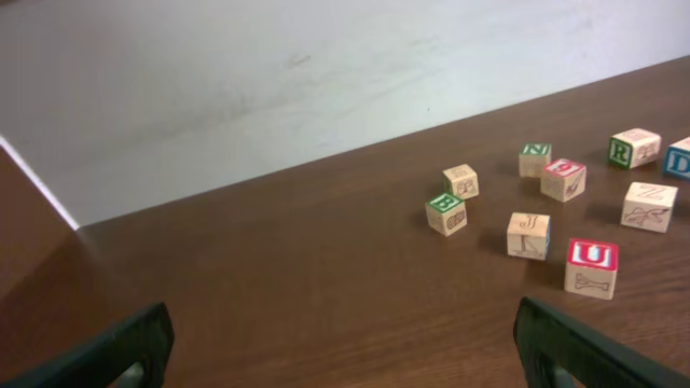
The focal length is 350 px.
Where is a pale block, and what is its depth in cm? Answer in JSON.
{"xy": [650, 198], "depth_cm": 29.2}
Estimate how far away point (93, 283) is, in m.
0.48
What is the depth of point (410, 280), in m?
0.33
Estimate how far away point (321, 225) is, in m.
0.45
